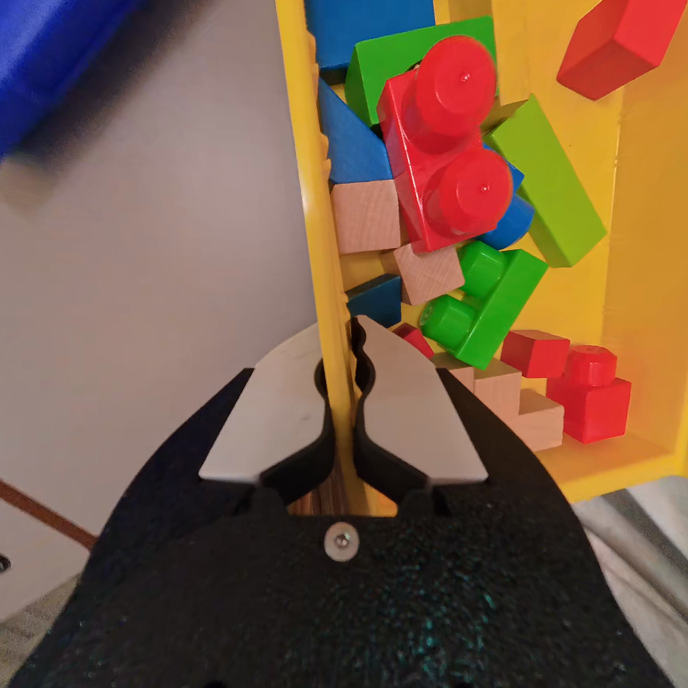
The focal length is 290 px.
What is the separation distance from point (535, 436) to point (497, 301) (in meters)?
0.095

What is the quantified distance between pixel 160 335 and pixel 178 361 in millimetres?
25

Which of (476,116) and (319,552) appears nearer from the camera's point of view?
(319,552)

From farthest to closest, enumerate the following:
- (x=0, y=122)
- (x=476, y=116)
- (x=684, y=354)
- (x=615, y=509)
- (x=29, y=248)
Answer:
(x=615, y=509), (x=29, y=248), (x=684, y=354), (x=0, y=122), (x=476, y=116)

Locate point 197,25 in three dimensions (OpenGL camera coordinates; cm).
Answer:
(-8.6, 18.7, -16.9)

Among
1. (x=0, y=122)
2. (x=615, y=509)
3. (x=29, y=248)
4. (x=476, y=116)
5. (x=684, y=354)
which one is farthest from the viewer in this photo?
(x=615, y=509)

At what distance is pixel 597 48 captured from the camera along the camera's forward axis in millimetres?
135

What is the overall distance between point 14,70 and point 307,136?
0.166 m

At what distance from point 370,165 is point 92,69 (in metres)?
0.186

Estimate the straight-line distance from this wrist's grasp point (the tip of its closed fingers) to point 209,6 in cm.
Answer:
20.2

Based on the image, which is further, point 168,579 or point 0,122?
point 0,122

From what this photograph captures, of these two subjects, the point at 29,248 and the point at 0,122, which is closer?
the point at 0,122

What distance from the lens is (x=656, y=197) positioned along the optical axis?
0.527 ft

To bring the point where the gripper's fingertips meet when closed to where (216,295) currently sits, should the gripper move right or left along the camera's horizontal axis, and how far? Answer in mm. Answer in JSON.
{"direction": "left", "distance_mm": 98}

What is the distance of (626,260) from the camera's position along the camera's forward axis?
0.182 m

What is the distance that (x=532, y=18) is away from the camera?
148mm

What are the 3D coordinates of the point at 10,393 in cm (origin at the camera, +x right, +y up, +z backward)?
(-26.3, -3.9, -22.8)

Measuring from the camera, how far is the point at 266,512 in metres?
0.056

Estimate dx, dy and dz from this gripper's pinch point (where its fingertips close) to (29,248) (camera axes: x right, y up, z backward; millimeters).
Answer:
(-213, 54, -53)

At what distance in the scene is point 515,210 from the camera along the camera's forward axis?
139 mm

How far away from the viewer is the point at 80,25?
5.37 inches

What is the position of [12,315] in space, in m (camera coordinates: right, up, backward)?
(-0.240, 0.020, -0.209)

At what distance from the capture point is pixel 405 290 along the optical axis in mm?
144

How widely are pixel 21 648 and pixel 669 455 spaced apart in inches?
101.36

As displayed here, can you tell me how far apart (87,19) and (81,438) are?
0.920 ft

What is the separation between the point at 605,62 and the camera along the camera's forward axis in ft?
0.458

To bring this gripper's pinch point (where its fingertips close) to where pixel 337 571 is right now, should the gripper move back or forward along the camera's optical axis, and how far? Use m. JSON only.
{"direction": "back", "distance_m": 0.097}
